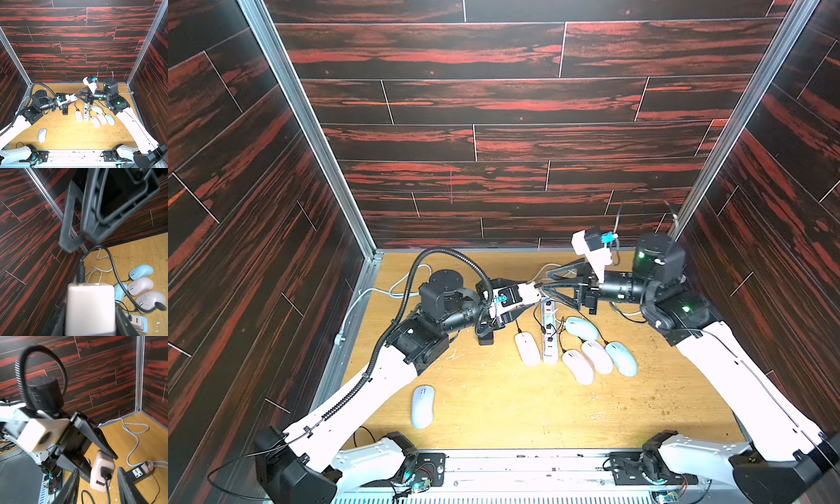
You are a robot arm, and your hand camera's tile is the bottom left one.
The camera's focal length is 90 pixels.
If I'm the end effector, what's the offset to the black socket strip at (140, 473) from my fingertips?
A: 20.6 cm right; 31.8 cm up; 22.8 cm forward
B: 20.6 cm right; 31.8 cm down; 22.8 cm forward
C: 20.6 cm left; 31.8 cm down; 22.8 cm forward
D: 20.6 cm left; 31.8 cm up; 22.8 cm forward
B: 20.6 cm right; 31.8 cm down; 22.8 cm forward
If I'm the end effector, what's the offset to the black plug at (105, 473) from my fingertips?
A: 1.2 cm right; 2.7 cm down; 1.8 cm forward
B: 1.2 cm right; 2.7 cm up; 1.8 cm forward
A: 1.2 cm right; 2.7 cm down; 1.8 cm forward
